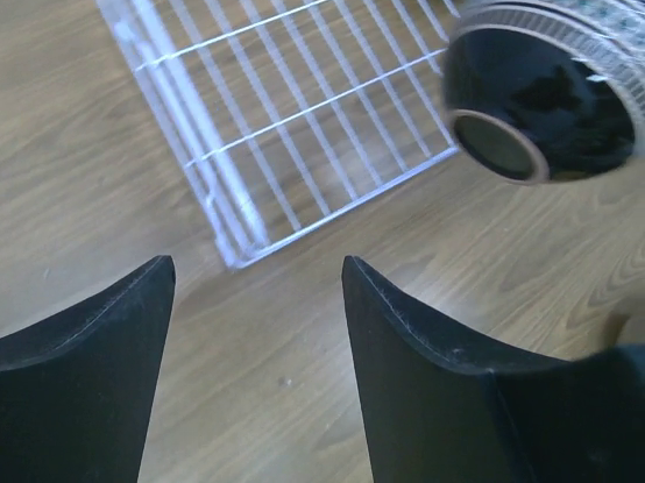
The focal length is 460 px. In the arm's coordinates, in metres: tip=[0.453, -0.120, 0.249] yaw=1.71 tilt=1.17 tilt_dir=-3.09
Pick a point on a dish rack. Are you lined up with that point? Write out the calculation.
Dish rack: pixel (281, 45)
Spot straight below the gripper: (215, 312)
Offset right in the picture ~ 0.052 m
Offset up in the picture ~ 0.244 m
Picture right, in the arm's axes = (cos(yaw), sin(yaw)) = (cos(1.71), sin(1.71)) = (-0.139, 0.990)
Picture up, in the arm's axes = (-sin(yaw), cos(yaw)) = (-0.990, -0.139)
Move = offset right * picture right + offset up * picture up = 0.052 * (-0.139, 0.990) + 0.244 * (-0.990, -0.139) = (-0.249, 0.018) m
Target = tip + move = (0.453, -0.120) + (-0.249, 0.018) = (0.204, -0.102) m
Length of the move = sqrt((-0.249)**2 + 0.018**2) = 0.250 m
Lined up (within 0.02 m)? 0.250 >= 0.02, so no
